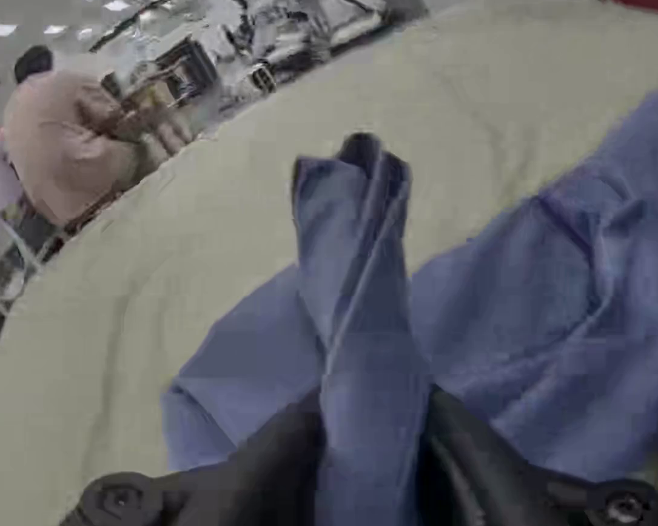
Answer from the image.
The straight-line distance between the surface at 485,448 and the surface at 279,133 is 544 mm.
The straight-line distance between the surface at 173,180 and the surface at 199,222 is 292 mm.
The straight-line distance between the surface at 640,14 and the surface at 298,69 is 3359 mm.
For the surface at 279,133 versus the surface at 199,222, closer to the camera is the surface at 199,222.
Between the surface at 298,69 and the surface at 485,448, the one that lies farther from the camera is the surface at 298,69.
